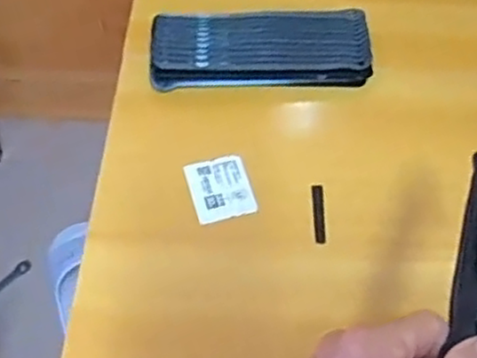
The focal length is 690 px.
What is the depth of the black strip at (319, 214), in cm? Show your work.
Edges: (317, 185), (320, 244)
Real size ≈ 4.9 cm
Apparent size = √((320 − 317)² + (244 − 185)²) = 59 px
Distance from the camera = focal length × real size / apparent size = 690 × 4.9 / 59 = 57.3 cm
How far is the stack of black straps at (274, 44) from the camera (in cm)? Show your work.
Edges: (150, 52), (372, 47)
Real size ≈ 20.9 cm
Apparent size = √((372 − 150)² + (52 − 47)²) = 222 px
Distance from the camera = focal length × real size / apparent size = 690 × 20.9 / 222 = 65.0 cm
